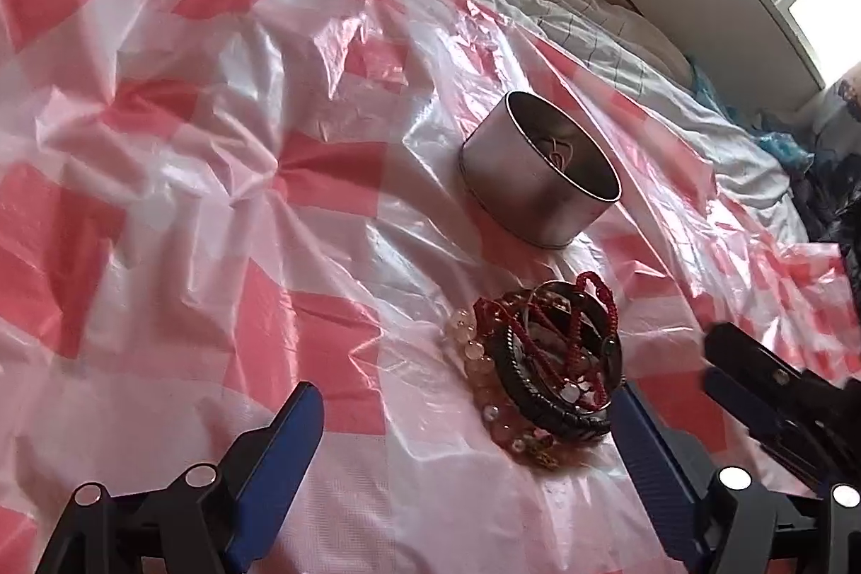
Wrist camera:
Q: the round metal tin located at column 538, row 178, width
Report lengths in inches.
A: Approx. 3.6 inches
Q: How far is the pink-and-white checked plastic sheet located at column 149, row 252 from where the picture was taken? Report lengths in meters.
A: Approx. 0.122 meters
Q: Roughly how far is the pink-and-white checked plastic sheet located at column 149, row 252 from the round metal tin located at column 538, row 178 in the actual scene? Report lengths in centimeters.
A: Approx. 19.3 centimeters
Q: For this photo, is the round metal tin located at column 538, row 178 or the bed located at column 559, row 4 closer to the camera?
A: The round metal tin
